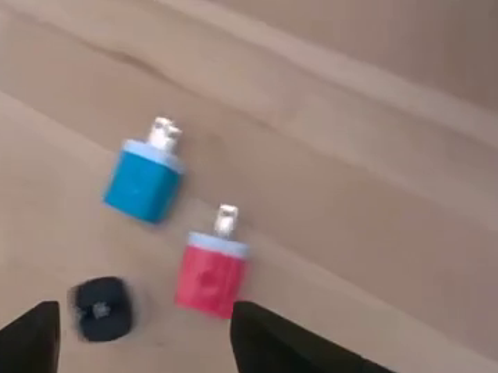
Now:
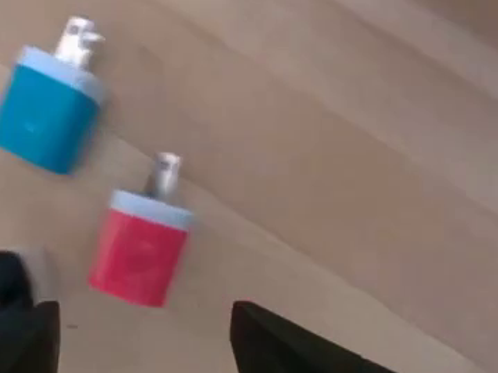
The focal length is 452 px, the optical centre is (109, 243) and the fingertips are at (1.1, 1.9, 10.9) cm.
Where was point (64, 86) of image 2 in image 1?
[154, 163]
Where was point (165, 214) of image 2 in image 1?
[226, 246]
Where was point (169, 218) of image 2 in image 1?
[229, 249]
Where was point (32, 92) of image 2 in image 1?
[133, 168]
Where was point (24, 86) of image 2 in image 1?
[127, 164]
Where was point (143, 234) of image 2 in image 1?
[209, 262]
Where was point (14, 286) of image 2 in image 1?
[119, 300]
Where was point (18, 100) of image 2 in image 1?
[123, 174]
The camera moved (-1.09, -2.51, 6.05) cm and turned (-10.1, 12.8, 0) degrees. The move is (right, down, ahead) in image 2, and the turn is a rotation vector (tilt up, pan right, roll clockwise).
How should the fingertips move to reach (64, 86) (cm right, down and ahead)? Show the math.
In image 1: (154, 163)
Lens distortion: small, but the shift is too small to rely on once the turn is undone
Depth by eye ~ 14.2 cm
Right of the camera = (x - centre x) * depth / focal length = (64 - 109) * 14.2 / 452 = -1.4 cm
Down from the camera = (y - centre y) * depth / focal length = (86 - 243) * 14.2 / 452 = -4.9 cm
Offset = (right, down, depth) - fingertips = (-1.4, -4.9, 14.2) - (1.1, 1.9, 10.9) = (-2.5, -6.8, 3.3) cm
Between the fingers? no
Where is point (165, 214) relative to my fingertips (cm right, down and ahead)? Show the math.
In image 1: (226, 246)
Lens distortion: small
With the camera's turn undone = (226, 246) rotated by (10.1, -12.8, 0) degrees = (123, 166)
Shift in y = 166 - 214 = -48 px
Pixels from centre = 166 - 243 = -77 px
Depth = (focal length * move down - pixels from centre * move ahead) / shift = (452 * (-2.51) - (-77) * 6.05) / (-48) = (-1134.52 - (-465.85)) / (-48) = -668.67 / (-48) = 13.9 cm
Right of the camera = (x - centre x) * depth / focal length = (165 - 109) * 13.9 / 452 = 1.7 cm
Down from the camera = (y - centre y) * depth / focal length = (214 - 243) * 13.9 / 452 = -0.9 cm
Offset = (right, down, depth) - fingertips = (1.7, -0.9, 13.9) - (1.1, 1.9, 10.9) = (0.6, -2.8, 3.0) cm
Between the fingers? no
